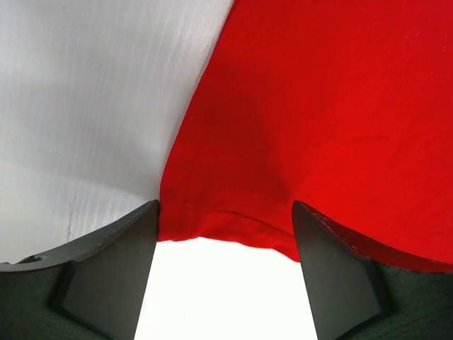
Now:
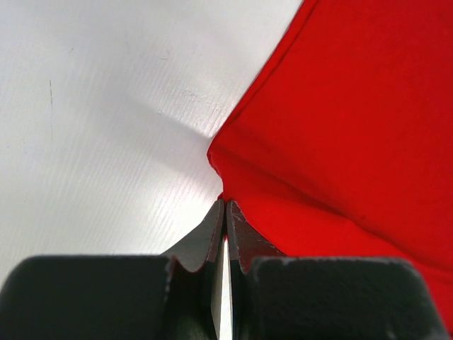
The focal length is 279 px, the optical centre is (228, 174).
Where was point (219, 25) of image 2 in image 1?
out of view
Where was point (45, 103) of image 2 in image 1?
out of view
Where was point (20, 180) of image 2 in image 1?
out of view
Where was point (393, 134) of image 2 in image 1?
out of view
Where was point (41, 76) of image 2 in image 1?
out of view
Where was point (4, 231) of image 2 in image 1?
out of view
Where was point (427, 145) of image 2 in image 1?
out of view
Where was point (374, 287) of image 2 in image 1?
on the gripper
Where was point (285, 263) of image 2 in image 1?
on the gripper
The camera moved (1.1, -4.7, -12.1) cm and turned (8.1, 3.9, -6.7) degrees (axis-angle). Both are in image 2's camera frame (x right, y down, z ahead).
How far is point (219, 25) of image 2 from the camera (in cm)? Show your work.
Match in image 1: out of view, so can't triangulate
Depth by eye ~ 21.2 cm
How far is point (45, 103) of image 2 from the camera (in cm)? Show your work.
Match in image 1: out of view, so can't triangulate
Depth by eye ~ 20.8 cm
